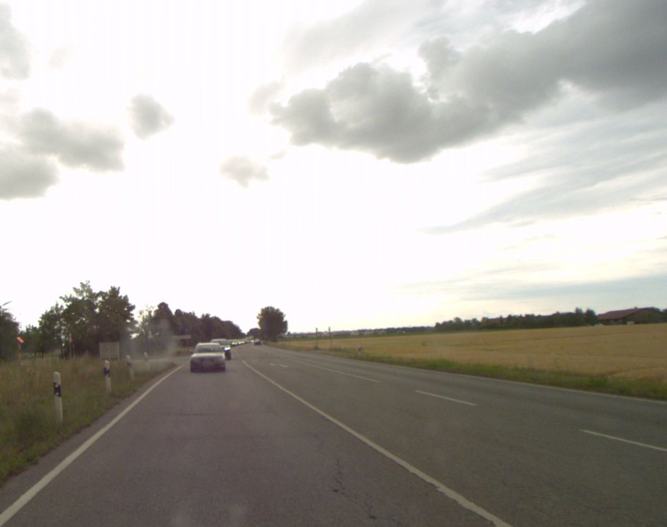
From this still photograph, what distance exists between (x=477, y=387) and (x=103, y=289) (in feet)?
168

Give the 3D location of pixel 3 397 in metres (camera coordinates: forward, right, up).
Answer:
(11.67, -9.43, -3.69)

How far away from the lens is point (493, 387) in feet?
53.3

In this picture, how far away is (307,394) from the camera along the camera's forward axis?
13955 millimetres

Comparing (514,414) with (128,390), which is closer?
(514,414)

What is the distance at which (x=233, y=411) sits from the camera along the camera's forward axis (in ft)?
34.4

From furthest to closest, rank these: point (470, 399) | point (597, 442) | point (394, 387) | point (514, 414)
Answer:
point (394, 387) > point (470, 399) > point (514, 414) > point (597, 442)

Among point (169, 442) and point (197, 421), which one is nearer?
point (169, 442)

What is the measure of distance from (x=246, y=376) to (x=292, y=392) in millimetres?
6326

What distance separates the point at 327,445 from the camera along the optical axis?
24.2 feet

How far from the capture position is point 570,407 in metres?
12.1

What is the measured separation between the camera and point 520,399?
1346 centimetres

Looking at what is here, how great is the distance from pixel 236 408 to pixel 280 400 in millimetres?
1674

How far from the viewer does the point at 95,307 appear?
2147 inches

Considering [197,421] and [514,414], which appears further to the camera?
[514,414]

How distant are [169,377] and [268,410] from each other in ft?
35.6

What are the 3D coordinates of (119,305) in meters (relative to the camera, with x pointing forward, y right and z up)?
(54.77, -25.96, -4.65)

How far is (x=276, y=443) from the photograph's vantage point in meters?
7.39

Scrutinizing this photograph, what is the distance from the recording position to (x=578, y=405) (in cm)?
1233

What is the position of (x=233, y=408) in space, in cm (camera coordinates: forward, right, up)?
(1091, -234, -336)

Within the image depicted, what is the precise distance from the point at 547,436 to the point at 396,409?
3276 mm

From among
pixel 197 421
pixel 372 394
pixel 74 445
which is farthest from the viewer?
pixel 372 394

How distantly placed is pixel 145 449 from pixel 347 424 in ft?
13.1
